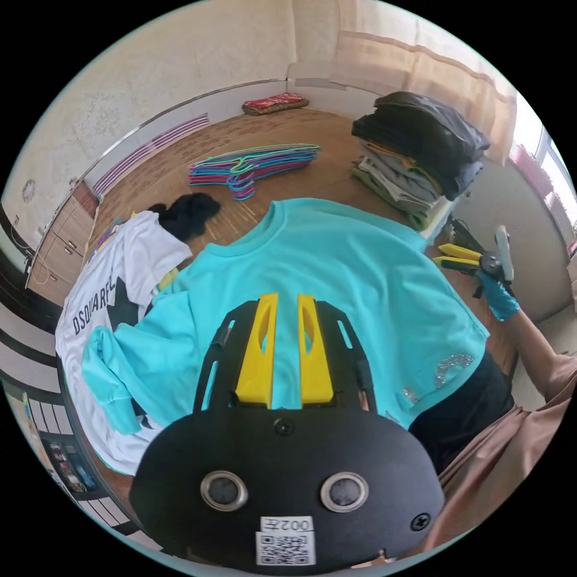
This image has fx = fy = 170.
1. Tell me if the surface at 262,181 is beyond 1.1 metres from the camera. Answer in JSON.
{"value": false}
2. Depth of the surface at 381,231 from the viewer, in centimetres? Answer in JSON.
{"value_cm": 40.6}
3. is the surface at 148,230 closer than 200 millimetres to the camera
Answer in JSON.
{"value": false}
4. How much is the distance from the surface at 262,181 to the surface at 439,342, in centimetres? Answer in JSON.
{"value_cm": 76.7}
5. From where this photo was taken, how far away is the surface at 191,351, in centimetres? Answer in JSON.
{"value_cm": 27.0}
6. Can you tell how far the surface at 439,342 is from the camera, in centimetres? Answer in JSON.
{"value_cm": 27.2}
